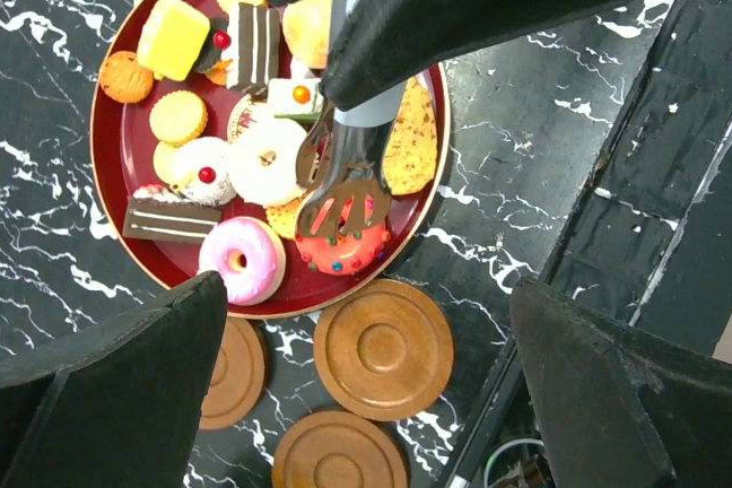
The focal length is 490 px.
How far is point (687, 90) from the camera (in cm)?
34.6
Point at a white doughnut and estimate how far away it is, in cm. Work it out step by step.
Location: (261, 163)
Edge pixels: (264, 206), (267, 118)
Size in pixels = sqrt((267 - 264)^2 + (206 - 118)^2) = 88 px
Actual size: about 6.8 cm
Distance = focal length * actual size / size in pixels = 490 * 6.8 / 88 = 37.9 cm
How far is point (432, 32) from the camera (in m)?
0.109
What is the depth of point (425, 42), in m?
0.111
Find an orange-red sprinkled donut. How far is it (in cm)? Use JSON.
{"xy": [338, 255], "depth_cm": 35.4}
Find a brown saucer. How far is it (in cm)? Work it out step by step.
Location: (384, 338)
Edge pixels: (327, 388), (444, 318)
Size in pixels = sqrt((444 - 327)^2 + (388 - 318)^2) = 136 px
Actual size: about 10.7 cm
Distance = focal length * actual size / size in pixels = 490 * 10.7 / 136 = 38.6 cm
